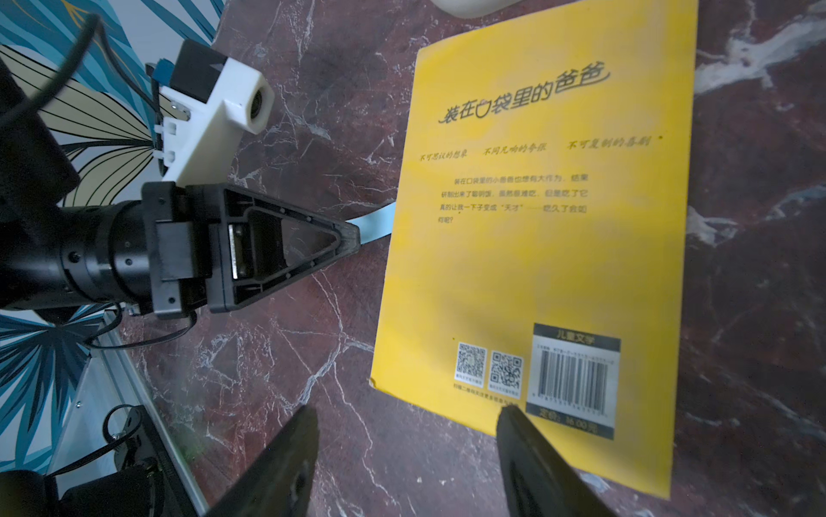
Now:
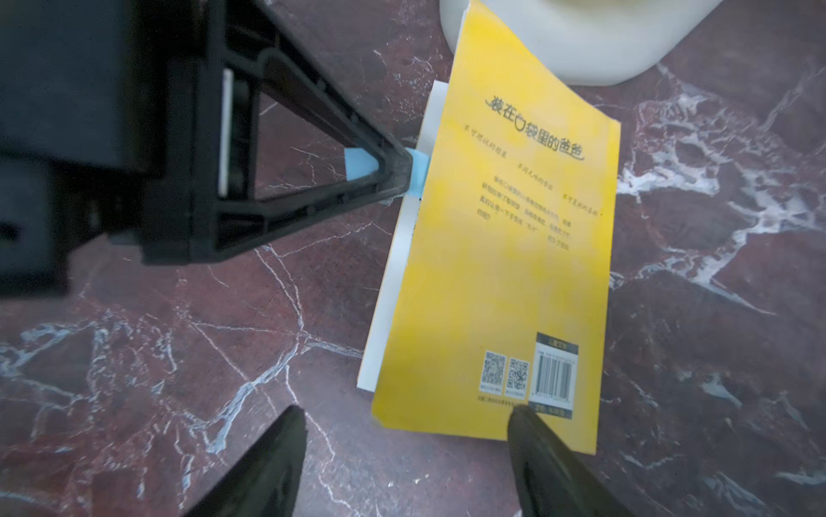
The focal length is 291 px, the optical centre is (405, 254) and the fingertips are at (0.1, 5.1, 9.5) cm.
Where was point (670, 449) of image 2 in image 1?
out of view
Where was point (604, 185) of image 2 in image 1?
[663, 91]
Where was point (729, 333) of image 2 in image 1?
out of view
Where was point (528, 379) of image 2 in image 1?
[523, 376]
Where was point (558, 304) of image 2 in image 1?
[568, 286]
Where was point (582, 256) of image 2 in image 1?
[618, 211]
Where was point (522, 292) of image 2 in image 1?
[503, 279]
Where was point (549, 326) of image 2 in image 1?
[555, 316]
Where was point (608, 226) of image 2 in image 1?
[680, 151]
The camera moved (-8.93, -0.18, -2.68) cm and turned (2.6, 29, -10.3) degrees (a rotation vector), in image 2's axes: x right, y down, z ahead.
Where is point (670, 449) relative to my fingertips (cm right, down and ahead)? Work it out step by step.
In image 1: out of view, so can't triangulate
Depth by eye ~ 17.8 cm
Right of the camera ~ 16.3 cm
Down from the camera ~ 11.2 cm
Offset = (right, down, depth) - fingertips = (16.3, 11.2, 17.8) - (0.1, 5.1, 9.5) = (16.2, 6.1, 8.3) cm
Between the fingers? no
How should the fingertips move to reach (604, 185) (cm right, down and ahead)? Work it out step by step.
In image 1: (663, 91)
Lens distortion: small
Corrected for the turn = (663, 91) rotated by (-2.6, -29, 10.3) degrees = (484, 170)
Shift in x = 484 - 604 = -120 px
Pixels from centre = 484 - 405 = 79 px
Depth = (focal length * move right - pixels from centre * move ahead) / shift = (291 * (-8.93) - 79 * (-2.68)) / (-120) = (-2598.63 - (-211.72)) / (-120) = -2386.91 / (-120) = 19.9 cm
Right of the camera ~ 13.6 cm
Down from the camera ~ -4.4 cm
Offset = (right, down, depth) - fingertips = (13.6, -4.4, 19.9) - (0.1, 5.1, 9.5) = (13.5, -9.5, 10.4) cm
Between the fingers? no
